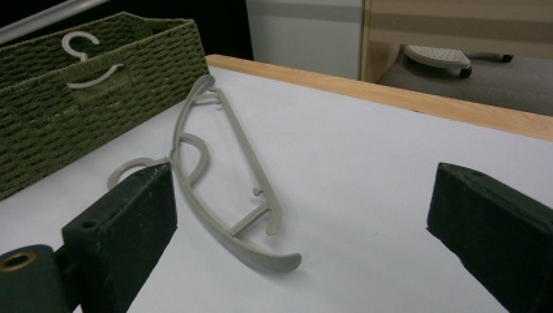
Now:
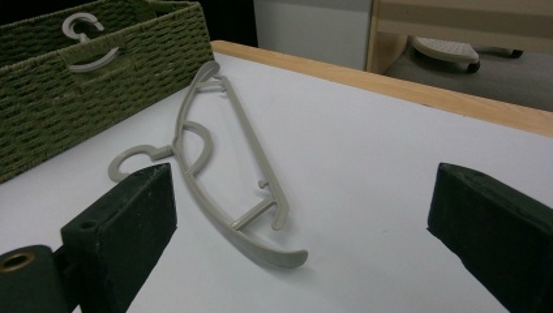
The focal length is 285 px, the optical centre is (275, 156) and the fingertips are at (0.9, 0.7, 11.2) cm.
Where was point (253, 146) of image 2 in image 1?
[248, 156]
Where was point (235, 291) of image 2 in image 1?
[231, 296]
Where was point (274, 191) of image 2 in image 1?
[268, 198]
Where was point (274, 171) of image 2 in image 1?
[269, 179]
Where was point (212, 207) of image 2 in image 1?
[208, 215]
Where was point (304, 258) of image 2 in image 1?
[298, 262]
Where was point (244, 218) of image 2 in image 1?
[240, 225]
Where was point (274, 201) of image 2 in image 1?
[268, 207]
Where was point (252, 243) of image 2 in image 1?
[247, 248]
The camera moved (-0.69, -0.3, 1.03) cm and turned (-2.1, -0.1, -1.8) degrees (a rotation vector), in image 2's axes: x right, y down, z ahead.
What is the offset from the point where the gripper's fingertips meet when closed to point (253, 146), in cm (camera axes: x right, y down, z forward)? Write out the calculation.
Match in image 1: (248, 156)
Lens distortion: small
With the camera's turn undone = (248, 156) rotated by (2.1, 0.1, 1.8) degrees = (249, 145)
Disparity in x = 249 - 253 = -4 px, too small to triangulate
Depth by eye ~ 35.0 cm
Right of the camera = (x - centre x) * depth / focal length = (253 - 275) * 35.0 / 285 = -2.7 cm
Down from the camera = (y - centre y) * depth / focal length = (146 - 156) * 35.0 / 285 = -1.2 cm
From the fingertips = (right, down, depth) - fingertips = (-2.7, -1.2, 35.0) - (0.9, 0.7, 11.2) = (-3.6, -1.9, 23.8) cm
If I closed now, would that point be between the fingertips? no
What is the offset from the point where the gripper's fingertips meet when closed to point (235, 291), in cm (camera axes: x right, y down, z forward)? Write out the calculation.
Match in image 1: (231, 296)
Lens distortion: small
With the camera's turn undone = (231, 296) rotated by (2.1, 0.1, 1.8) degrees = (228, 282)
Disparity in y = 282 - 291 = -9 px, too small to triangulate
Depth by eye ~ 22.7 cm
Right of the camera = (x - centre x) * depth / focal length = (235 - 275) * 22.7 / 285 = -3.2 cm
Down from the camera = (y - centre y) * depth / focal length = (291 - 156) * 22.7 / 285 = 10.8 cm
From the fingertips = (right, down, depth) - fingertips = (-3.2, 10.8, 22.7) - (0.9, 0.7, 11.2) = (-4.1, 10.1, 11.5) cm
If I closed now, would that point be between the fingertips? no
